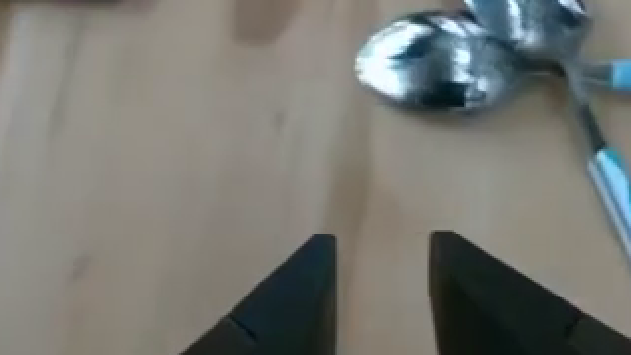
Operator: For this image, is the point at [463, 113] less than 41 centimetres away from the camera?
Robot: Yes.
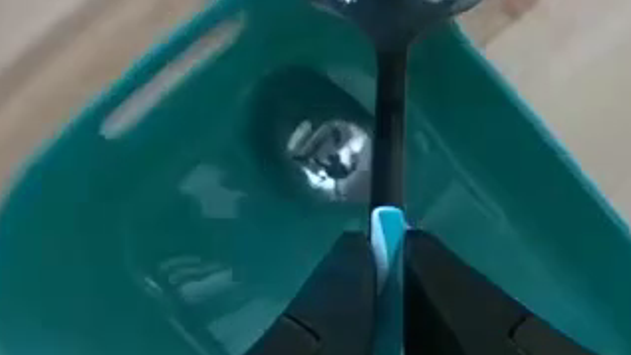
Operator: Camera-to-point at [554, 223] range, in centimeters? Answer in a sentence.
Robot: Seen from the camera, the point at [554, 223] lies at a depth of 23.7 centimetres.
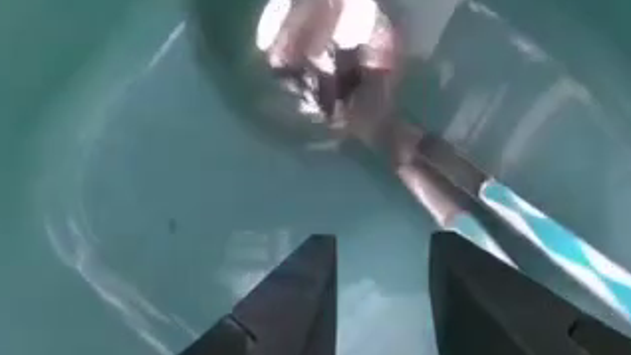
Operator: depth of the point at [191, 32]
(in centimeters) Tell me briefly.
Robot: The scene depth at the point at [191, 32] is 14.7 centimetres.
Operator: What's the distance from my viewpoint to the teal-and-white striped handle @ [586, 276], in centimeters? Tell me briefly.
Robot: The teal-and-white striped handle @ [586, 276] sits 13.9 centimetres from the camera.
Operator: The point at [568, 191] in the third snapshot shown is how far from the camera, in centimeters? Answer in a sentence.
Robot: Measured from the camera, the point at [568, 191] in the third snapshot shown is 14.3 centimetres away.
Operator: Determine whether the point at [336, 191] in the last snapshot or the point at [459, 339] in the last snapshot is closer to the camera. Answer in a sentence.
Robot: Looking at the point at [336, 191] in the last snapshot and the point at [459, 339] in the last snapshot, the camera sits closer to the point at [459, 339] in the last snapshot.
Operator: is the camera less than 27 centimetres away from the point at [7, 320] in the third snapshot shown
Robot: Yes.
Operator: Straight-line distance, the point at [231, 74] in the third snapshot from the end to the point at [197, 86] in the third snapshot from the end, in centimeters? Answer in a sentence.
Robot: From the point at [231, 74] in the third snapshot from the end to the point at [197, 86] in the third snapshot from the end it is 0.9 centimetres.
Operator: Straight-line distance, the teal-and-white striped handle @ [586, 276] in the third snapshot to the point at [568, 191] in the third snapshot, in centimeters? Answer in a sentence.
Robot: distance from the teal-and-white striped handle @ [586, 276] in the third snapshot to the point at [568, 191] in the third snapshot is roughly 1.9 centimetres
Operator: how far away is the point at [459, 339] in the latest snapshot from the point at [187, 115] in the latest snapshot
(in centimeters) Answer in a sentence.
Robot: Measured in 3D, the distance from the point at [187, 115] in the latest snapshot to the point at [459, 339] in the latest snapshot is 8.6 centimetres.
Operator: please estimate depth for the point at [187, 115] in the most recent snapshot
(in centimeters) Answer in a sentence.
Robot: The point at [187, 115] in the most recent snapshot sits 14.8 centimetres from the camera.
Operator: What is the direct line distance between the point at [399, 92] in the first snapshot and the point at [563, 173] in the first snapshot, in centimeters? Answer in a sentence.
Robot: The point at [399, 92] in the first snapshot and the point at [563, 173] in the first snapshot sit about 4.9 centimetres from each other.
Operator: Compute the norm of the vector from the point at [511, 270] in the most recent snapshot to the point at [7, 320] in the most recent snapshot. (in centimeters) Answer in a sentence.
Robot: Between the point at [511, 270] in the most recent snapshot and the point at [7, 320] in the most recent snapshot, the distance is 12.0 centimetres.
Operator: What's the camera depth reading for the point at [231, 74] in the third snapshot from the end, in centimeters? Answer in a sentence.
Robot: The range from the camera to the point at [231, 74] in the third snapshot from the end is 16.9 centimetres.
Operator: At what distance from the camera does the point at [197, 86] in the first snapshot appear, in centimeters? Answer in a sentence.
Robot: The distance from the camera to the point at [197, 86] in the first snapshot comes out to 16.7 centimetres.
